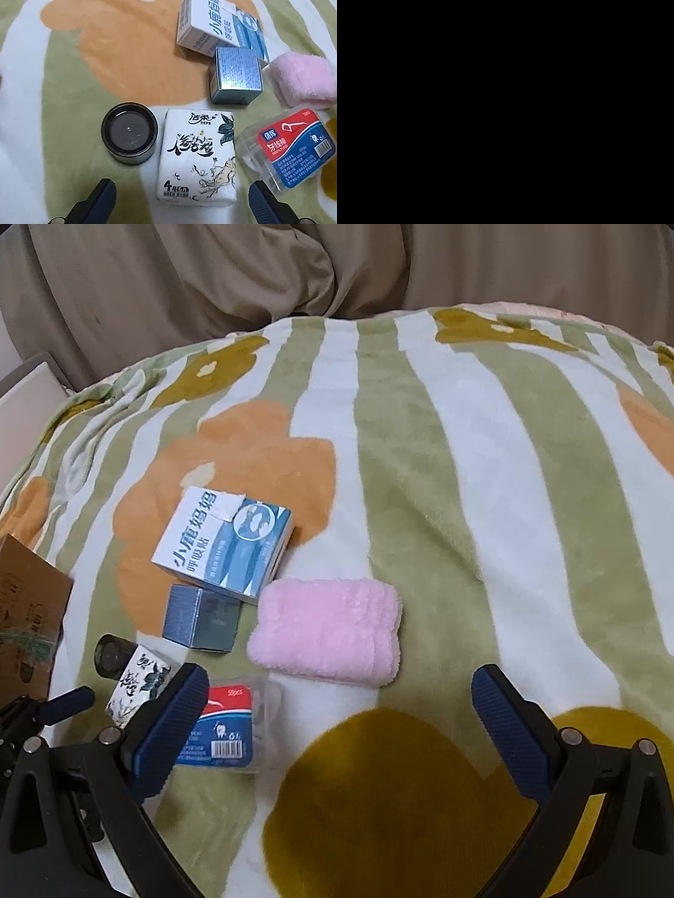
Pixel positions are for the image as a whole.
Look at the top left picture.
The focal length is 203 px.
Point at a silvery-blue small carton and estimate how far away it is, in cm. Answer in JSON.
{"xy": [236, 76], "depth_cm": 14.2}
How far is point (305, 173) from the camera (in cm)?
11.7
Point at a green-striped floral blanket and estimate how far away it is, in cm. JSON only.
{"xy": [67, 76], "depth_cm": 14.2}
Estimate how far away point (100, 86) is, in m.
0.148
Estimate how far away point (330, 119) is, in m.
0.181
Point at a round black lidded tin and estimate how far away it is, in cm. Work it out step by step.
Position in the image: (130, 138)
Opposite edges: (101, 127), (156, 139)
Size in pixels = sqrt((156 - 101)**2 + (139 - 127)**2) = 56 px
Physical size ~ 3.5 cm
Distance = focal length * physical size / size in pixels = 203 * 3.5 / 56 = 12.7 cm
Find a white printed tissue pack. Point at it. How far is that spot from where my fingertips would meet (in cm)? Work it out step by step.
Where the fingertips would meet: pixel (183, 181), depth ~ 13.1 cm
White printed tissue pack: pixel (198, 158), depth ~ 11.8 cm
Forward = object depth - fingertip depth = 11.8 - 13.1 = -1.3 cm
Right of the fingertips ~ 0.9 cm
Down from the fingertips ~ -1.7 cm
Straight-line distance = sqrt(forward**2 + right**2 + down**2) = sqrt((-1.3)**2 + 0.9**2 + (-1.7)**2) = 2.3 cm
